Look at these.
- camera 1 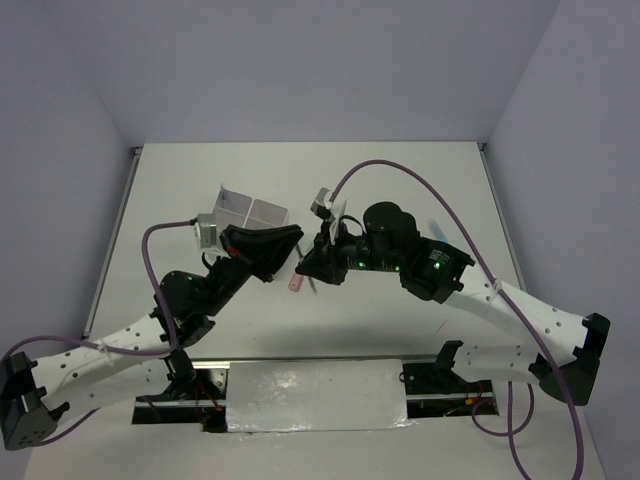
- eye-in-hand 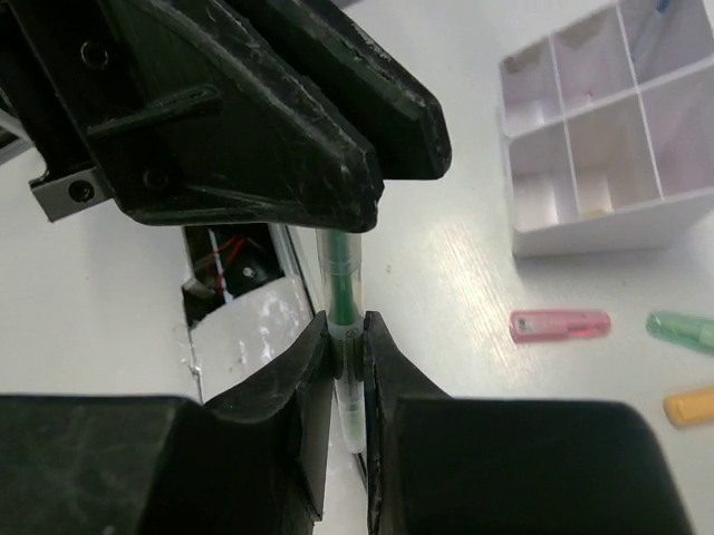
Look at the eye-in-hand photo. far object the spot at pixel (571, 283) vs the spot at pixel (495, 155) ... The spot at pixel (495, 155)
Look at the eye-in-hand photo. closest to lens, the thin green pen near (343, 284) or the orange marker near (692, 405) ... The thin green pen
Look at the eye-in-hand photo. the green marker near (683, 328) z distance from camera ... 367 mm
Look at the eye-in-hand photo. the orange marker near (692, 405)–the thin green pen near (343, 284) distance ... 363 mm
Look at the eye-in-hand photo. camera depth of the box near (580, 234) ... 364 mm
